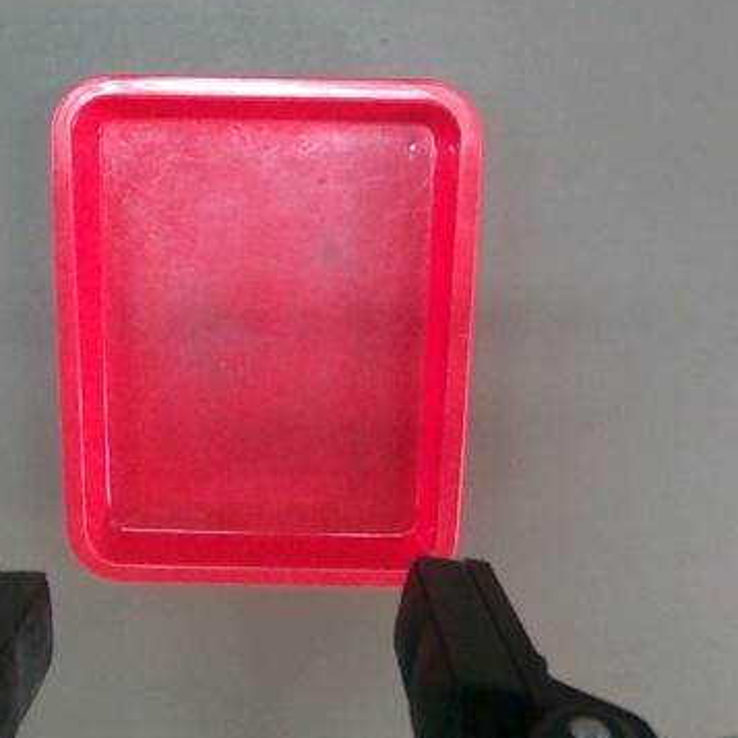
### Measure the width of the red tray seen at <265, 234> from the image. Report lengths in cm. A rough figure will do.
26 cm

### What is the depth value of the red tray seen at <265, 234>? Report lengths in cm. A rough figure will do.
53 cm

